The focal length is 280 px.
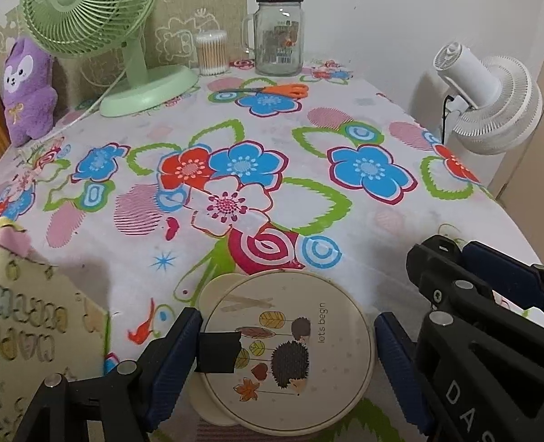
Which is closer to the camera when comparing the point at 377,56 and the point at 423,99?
the point at 377,56

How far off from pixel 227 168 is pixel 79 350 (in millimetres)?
183

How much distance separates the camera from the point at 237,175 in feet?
0.759

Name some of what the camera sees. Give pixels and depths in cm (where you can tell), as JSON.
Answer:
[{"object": "purple plush toy", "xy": [27, 90]}, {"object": "glass jar", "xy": [278, 39]}, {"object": "round lid", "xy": [288, 352], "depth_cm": 10.0}, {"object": "white fan", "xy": [491, 100], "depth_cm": 43.4}]

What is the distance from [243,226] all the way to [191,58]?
443 millimetres

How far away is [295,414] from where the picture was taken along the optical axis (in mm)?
85

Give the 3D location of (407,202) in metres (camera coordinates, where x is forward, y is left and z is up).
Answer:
(0.206, -0.109, 0.016)

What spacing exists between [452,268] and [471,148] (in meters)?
0.618

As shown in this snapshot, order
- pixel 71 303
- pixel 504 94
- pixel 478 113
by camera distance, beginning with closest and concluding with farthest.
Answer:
1. pixel 71 303
2. pixel 504 94
3. pixel 478 113

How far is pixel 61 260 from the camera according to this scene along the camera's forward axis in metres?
0.178

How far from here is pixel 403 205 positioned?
0.672 ft

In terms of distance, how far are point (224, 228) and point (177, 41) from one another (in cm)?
44.5

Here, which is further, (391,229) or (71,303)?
(391,229)

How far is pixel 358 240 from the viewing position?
0.183 metres

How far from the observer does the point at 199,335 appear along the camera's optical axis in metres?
0.104

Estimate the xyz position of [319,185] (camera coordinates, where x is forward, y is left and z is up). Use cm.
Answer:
(22.0, -3.8, 2.9)

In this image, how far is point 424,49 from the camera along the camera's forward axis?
1.734 ft

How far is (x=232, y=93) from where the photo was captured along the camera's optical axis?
35.7cm
